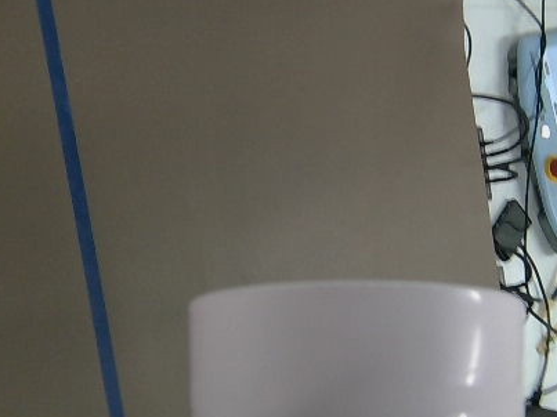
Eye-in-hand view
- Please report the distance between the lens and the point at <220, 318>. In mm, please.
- 116mm
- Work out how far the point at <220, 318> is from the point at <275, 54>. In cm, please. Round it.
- 42cm
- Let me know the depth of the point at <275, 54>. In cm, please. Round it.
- 51cm
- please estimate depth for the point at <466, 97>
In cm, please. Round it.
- 63cm
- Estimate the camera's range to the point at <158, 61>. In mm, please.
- 459mm
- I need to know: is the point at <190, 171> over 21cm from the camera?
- yep
